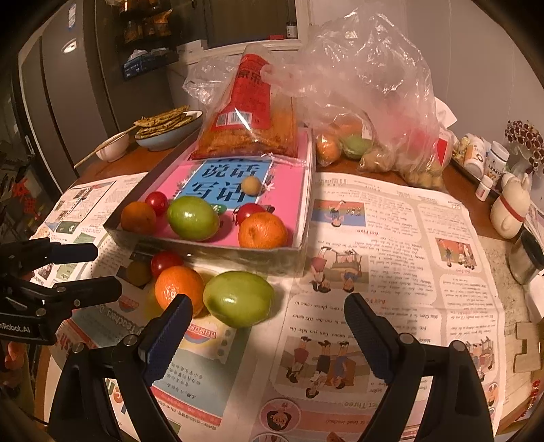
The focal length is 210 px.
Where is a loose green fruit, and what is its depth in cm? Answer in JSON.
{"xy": [238, 298], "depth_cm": 13.2}
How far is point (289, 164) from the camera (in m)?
0.28
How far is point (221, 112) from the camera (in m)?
0.28
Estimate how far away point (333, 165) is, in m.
0.30
